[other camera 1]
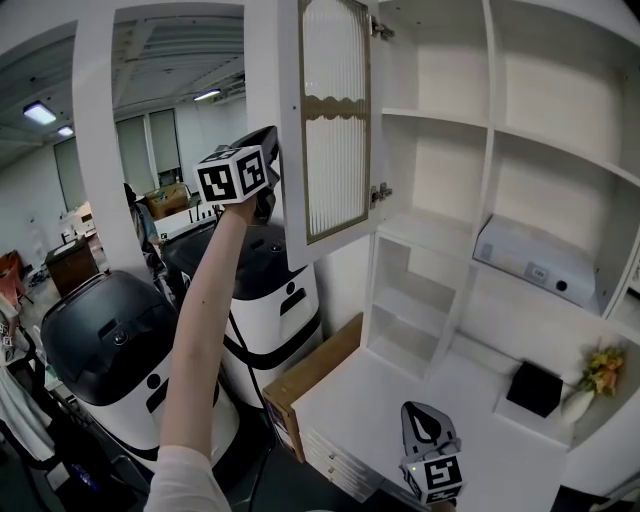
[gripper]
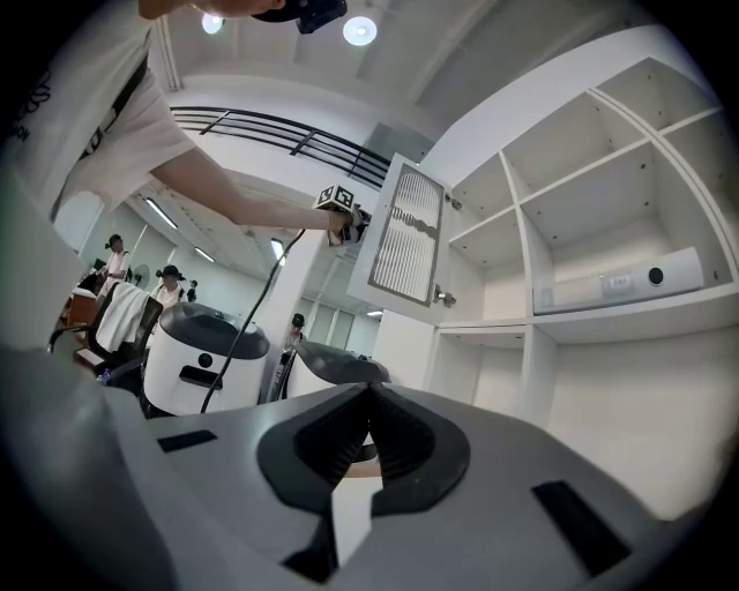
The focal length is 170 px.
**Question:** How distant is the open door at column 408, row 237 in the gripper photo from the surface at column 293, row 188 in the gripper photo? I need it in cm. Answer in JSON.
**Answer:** {"estimate_cm": 157.7}

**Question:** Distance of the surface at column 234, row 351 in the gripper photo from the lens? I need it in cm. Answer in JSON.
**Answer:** {"estimate_cm": 55.8}

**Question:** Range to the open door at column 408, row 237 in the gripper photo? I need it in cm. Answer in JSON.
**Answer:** {"estimate_cm": 53.6}

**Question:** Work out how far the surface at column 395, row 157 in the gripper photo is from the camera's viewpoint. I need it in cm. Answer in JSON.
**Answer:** {"estimate_cm": 59.5}

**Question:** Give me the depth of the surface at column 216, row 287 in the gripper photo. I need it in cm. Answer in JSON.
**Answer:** {"estimate_cm": 430.7}

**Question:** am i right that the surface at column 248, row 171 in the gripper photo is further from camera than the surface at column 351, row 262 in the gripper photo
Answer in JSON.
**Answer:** {"estimate": false}

